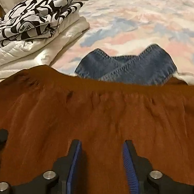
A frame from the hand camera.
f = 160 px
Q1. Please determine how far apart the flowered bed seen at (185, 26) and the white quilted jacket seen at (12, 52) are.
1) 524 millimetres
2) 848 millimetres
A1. 1) 524 millimetres

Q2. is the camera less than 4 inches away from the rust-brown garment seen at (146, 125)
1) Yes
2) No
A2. 2) No

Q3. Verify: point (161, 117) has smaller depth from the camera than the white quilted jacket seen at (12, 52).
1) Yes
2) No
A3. 1) Yes

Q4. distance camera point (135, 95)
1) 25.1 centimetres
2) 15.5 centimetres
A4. 1) 25.1 centimetres

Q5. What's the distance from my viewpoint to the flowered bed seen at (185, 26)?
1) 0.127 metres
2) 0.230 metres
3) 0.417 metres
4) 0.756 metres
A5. 3) 0.417 metres

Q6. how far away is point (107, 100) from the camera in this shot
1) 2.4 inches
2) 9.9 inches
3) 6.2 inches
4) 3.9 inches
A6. 2) 9.9 inches

